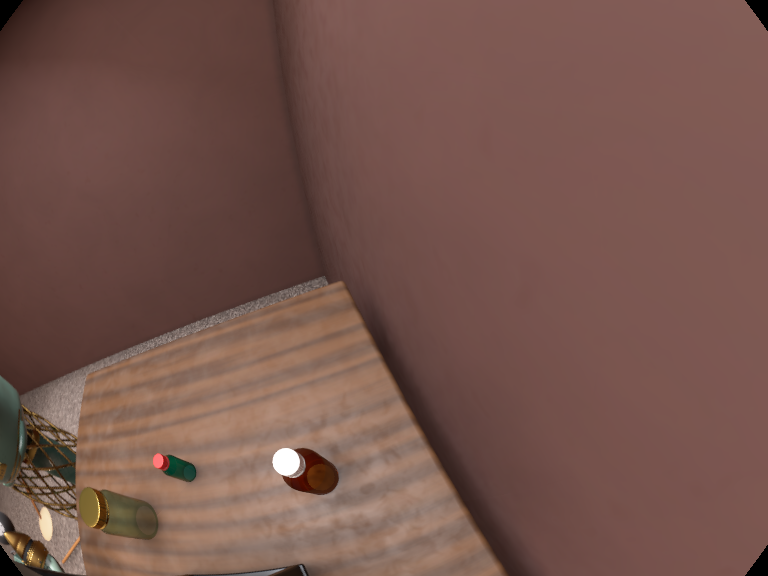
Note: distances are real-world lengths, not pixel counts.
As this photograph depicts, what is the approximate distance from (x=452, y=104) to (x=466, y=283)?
0.154m

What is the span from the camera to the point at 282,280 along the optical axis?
1.764m

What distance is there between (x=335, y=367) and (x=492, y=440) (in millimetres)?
284

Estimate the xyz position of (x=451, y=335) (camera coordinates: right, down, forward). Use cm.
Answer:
(7.8, 5.5, 31.2)

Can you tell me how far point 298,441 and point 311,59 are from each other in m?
0.750

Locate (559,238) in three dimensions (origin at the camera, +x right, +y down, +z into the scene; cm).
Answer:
(9.8, -2.8, 13.3)

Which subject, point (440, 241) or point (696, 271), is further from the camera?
point (440, 241)

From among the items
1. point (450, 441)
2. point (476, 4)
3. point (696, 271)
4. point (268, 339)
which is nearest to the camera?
point (696, 271)

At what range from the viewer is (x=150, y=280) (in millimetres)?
1292

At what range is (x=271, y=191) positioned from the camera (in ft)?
4.429

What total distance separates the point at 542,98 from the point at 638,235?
8.3cm

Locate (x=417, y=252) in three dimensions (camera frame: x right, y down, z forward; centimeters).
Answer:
(4.0, -4.2, 32.6)

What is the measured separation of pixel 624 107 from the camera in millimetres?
67

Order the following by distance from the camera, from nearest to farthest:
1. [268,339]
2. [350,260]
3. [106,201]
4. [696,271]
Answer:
[696,271] → [268,339] → [350,260] → [106,201]

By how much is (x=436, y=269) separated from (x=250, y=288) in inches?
66.07

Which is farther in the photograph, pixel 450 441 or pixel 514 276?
pixel 450 441

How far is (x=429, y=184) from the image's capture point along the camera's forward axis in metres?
0.246

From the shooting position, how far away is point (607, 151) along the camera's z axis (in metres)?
0.085

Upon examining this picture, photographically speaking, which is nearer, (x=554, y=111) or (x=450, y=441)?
(x=554, y=111)

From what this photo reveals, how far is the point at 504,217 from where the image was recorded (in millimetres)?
171

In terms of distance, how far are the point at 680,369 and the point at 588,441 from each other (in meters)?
0.097

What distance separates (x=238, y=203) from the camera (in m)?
1.305

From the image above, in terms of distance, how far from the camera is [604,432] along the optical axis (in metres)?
0.124
